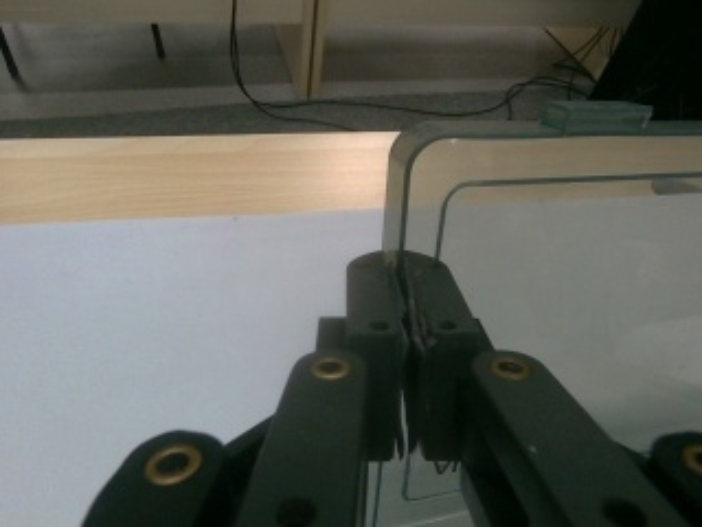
**Question:** Point (681, 25) from point (108, 47), distance, in cm? Say it as you would aloud.
**Answer:** one hundred sixty-four centimetres

**Question:** camera to point (599, 49) distance pls
I need it in cm. Say it as you would aloud.
**Answer:** one hundred sixty-nine centimetres

**Question:** If I'm looking through this camera, how far away is point (681, 25), in cm? Say it as you would aloud.
**Answer:** one hundred fourteen centimetres

**Question:** How much distance separates the camera from point (248, 422), in cm? Say it as you would aloud.
**Answer:** twenty centimetres

**Question:** Which is nearer to the camera, would you say: point (393, 376) or point (108, 47)?
**Answer:** point (393, 376)

